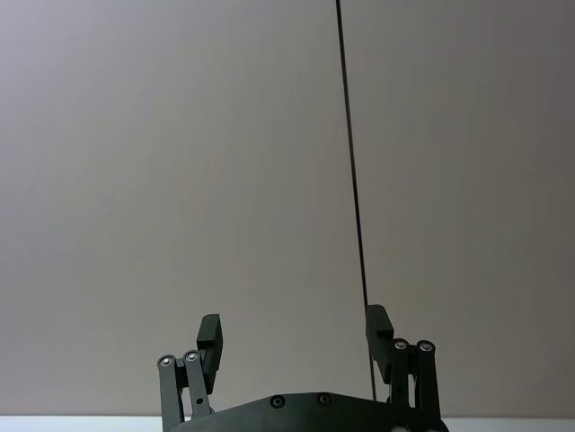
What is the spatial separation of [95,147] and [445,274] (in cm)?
43.3

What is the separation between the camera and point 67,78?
0.400 m

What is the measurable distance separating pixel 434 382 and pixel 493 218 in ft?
0.976

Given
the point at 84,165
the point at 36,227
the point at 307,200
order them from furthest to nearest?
the point at 36,227 → the point at 84,165 → the point at 307,200

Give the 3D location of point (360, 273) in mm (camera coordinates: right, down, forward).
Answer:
(87, 66, 413)

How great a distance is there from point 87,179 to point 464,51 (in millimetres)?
439

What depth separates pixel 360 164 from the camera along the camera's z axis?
37.9 centimetres

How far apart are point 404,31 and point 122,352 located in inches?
20.87

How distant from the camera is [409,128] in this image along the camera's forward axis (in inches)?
14.20

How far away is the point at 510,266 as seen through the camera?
0.382 metres

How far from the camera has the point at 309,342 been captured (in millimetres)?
448

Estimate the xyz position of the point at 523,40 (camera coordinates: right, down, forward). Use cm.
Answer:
(21.8, -16.1, 32.2)

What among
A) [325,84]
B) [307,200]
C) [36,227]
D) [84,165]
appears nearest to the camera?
[325,84]

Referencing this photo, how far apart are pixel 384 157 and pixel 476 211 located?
113mm

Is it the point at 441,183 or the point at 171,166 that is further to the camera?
the point at 171,166

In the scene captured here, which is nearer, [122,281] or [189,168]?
[189,168]

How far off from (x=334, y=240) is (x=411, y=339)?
155mm

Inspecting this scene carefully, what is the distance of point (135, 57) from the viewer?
38.4 cm

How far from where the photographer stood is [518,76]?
33.0cm

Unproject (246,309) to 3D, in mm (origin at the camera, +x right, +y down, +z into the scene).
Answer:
(-50, 117, 448)

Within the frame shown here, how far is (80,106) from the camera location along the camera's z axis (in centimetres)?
40.8

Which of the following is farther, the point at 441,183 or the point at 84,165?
the point at 84,165

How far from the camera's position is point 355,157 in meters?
0.378
